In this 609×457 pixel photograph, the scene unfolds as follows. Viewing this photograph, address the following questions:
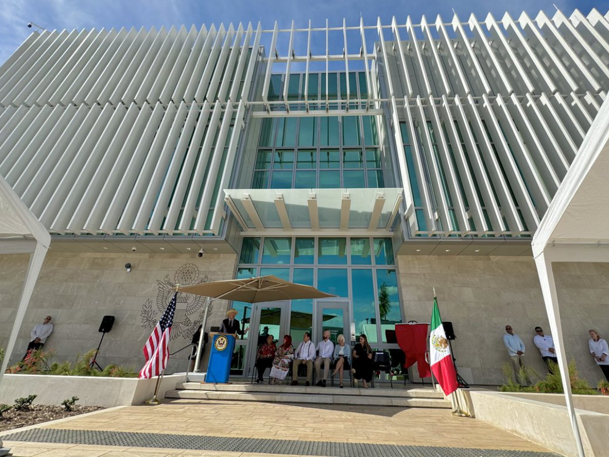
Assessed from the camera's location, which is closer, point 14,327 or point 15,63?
point 14,327

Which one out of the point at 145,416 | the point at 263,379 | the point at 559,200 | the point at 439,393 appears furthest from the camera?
the point at 263,379

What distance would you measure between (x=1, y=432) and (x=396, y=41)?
1787 centimetres

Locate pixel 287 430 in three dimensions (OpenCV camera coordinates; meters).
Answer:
(-0.23, 2.72, 3.93)

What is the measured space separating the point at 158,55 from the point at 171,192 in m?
8.34

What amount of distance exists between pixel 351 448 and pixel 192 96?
14.5 meters

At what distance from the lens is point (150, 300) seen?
10.7 meters

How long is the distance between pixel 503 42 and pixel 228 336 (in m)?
16.7

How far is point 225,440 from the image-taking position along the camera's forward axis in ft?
11.0

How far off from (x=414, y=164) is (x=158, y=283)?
1049cm

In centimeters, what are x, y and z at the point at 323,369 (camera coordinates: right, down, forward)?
(58, 429, 886)

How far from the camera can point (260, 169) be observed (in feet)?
46.2

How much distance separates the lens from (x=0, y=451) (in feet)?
8.73

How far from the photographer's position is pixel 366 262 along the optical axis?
11.3 metres

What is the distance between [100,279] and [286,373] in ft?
27.0

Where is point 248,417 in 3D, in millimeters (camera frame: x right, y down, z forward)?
(-920, 3110, 4815)

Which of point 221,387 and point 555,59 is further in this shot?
point 555,59

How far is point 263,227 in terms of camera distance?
11775 millimetres

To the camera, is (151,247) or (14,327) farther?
(151,247)

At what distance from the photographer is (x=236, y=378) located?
31.4 feet

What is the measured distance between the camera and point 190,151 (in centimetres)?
1161

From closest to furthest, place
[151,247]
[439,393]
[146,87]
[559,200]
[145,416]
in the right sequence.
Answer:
[559,200], [145,416], [439,393], [151,247], [146,87]

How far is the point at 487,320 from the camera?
972 centimetres
